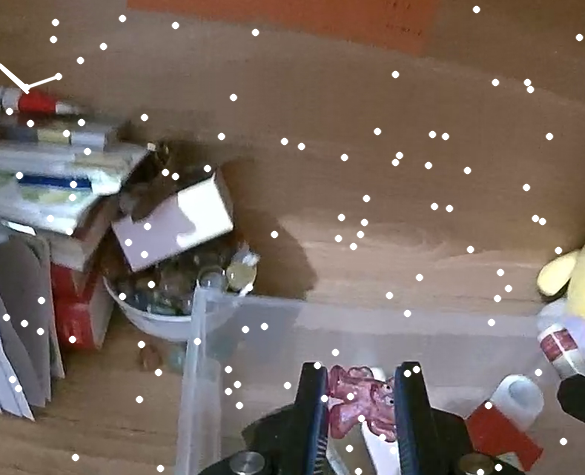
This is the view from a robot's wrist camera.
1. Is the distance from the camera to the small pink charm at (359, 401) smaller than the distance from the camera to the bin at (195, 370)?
yes
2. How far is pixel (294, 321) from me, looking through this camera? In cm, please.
26.8 cm
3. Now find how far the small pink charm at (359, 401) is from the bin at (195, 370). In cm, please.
11.5 cm
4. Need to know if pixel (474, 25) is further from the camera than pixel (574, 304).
no
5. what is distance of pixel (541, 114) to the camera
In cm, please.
31.7 cm
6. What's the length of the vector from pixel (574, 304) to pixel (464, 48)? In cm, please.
23.5 cm
